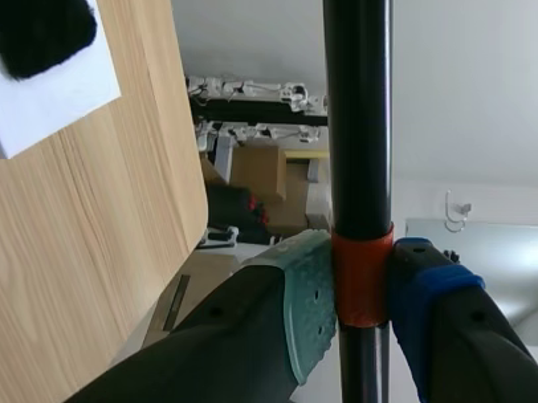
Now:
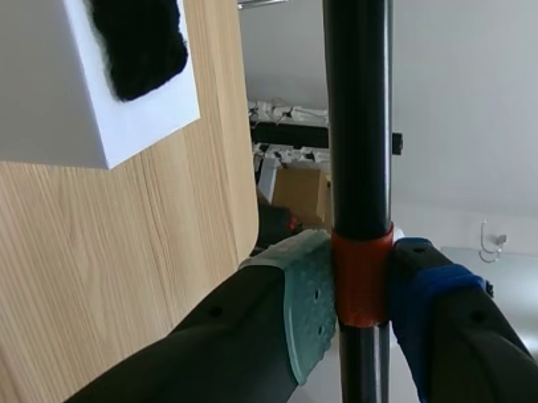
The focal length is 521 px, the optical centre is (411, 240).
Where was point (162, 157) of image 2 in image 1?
[87, 139]
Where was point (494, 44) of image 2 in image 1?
[449, 8]
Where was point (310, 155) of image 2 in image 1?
[266, 132]
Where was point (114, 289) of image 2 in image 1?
[43, 289]
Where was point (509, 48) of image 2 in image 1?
[464, 12]
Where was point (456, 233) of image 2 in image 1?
[420, 205]
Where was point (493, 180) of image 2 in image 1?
[455, 149]
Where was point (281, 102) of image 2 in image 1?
[231, 77]
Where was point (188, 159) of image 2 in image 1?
[120, 142]
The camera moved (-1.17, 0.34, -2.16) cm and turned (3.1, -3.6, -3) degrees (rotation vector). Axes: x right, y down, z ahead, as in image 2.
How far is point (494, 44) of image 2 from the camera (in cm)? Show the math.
Match in image 1: (449, 8)
Lens distortion: small
With the camera's turn undone = (449, 8) rotated by (-3.1, 3.6, 3) degrees = (492, 43)
Parallax in x = 492 − 494 = -2 px, too small to triangulate
Estimated depth ≈ 158.6 cm
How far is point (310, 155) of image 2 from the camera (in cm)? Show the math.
Match in image 1: (266, 132)
Lens distortion: small
With the camera's turn undone = (266, 132) rotated by (-3.1, 3.6, 3) degrees = (307, 156)
Parallax in x = 307 − 310 = -3 px, too small to triangulate
Estimated depth ≈ 207.6 cm
